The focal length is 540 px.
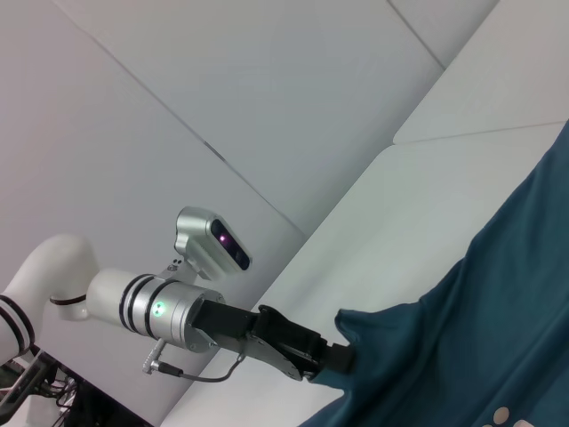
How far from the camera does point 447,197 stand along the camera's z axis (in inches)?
25.22

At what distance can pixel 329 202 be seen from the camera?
944mm

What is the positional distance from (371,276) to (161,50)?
48.0 centimetres

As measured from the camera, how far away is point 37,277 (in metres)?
0.597

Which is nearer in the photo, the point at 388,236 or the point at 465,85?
the point at 388,236

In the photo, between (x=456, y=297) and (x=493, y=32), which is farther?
(x=493, y=32)

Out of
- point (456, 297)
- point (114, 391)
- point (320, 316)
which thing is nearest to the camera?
point (456, 297)

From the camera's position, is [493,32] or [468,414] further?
[493,32]

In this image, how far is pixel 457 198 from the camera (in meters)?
0.624

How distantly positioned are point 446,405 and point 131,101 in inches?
25.22

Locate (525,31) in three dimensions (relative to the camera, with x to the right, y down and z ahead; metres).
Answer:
(0.346, -0.269, 0.797)

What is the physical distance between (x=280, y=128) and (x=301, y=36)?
15.4cm

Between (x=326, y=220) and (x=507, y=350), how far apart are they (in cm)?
48.3

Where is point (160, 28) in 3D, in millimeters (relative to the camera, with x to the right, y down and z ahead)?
(-198, -287, 832)

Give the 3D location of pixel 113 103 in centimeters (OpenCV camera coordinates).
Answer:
(-26.7, -17.0, 82.4)

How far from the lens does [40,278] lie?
0.597m

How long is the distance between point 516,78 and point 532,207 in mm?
291

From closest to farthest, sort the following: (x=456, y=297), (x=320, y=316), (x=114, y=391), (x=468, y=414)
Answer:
(x=468, y=414), (x=456, y=297), (x=320, y=316), (x=114, y=391)

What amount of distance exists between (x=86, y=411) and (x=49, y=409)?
159mm

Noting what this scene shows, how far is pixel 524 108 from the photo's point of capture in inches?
25.51

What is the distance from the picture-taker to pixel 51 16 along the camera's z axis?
2.566 feet

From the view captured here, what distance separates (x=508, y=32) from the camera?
0.840 metres

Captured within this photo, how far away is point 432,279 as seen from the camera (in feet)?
1.821
